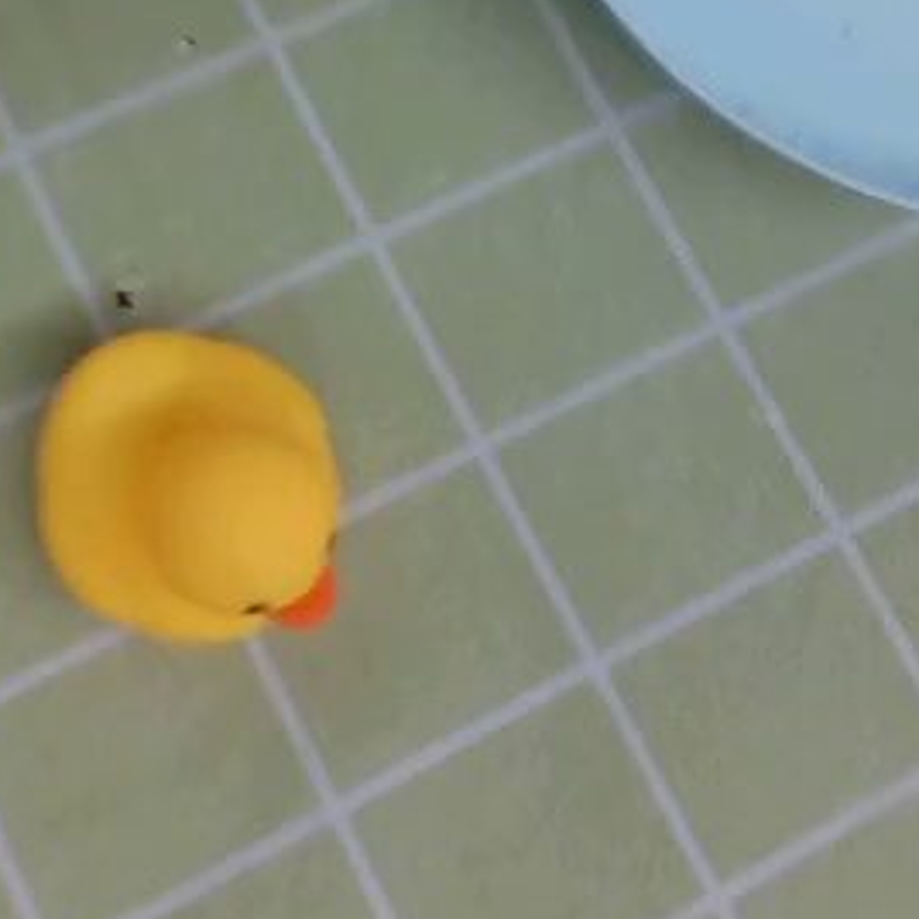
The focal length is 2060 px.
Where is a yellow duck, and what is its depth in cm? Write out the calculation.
Position in the image: (186, 464)
Opposite edges: (190, 334), (190, 639)
Size in pixels = 639 - 334 = 305 px
True size ≈ 4.7 cm
Distance = focal length * true size / size in pixels = 2060 * 4.7 / 305 = 31.7 cm
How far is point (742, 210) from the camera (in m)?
0.36
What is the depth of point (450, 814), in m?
0.33
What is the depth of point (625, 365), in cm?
35.0
